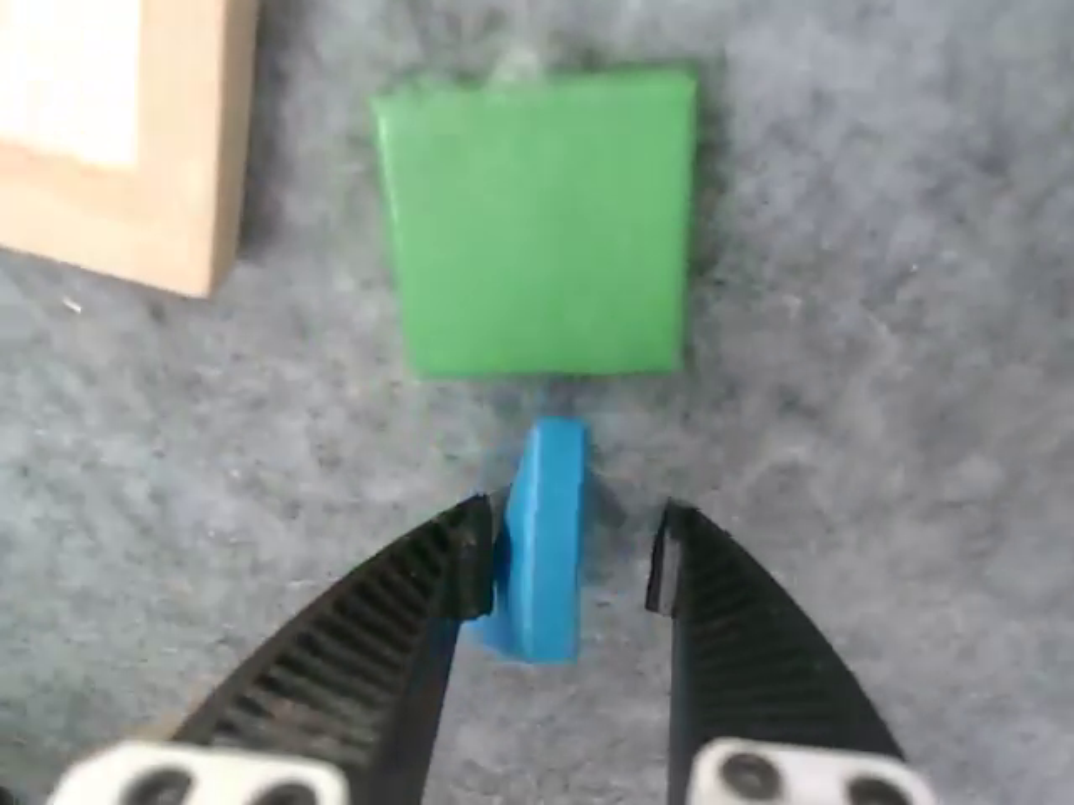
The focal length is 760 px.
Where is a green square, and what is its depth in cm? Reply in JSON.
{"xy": [534, 220], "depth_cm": 10.6}
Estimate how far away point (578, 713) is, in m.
0.17
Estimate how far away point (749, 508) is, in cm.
13.7
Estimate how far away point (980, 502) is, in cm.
13.2
